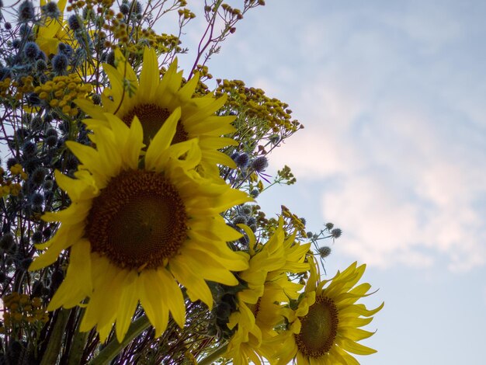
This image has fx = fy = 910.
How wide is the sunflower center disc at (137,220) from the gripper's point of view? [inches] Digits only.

3.0

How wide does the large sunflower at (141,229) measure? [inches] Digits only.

7.0

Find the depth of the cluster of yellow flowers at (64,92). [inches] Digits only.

30.6

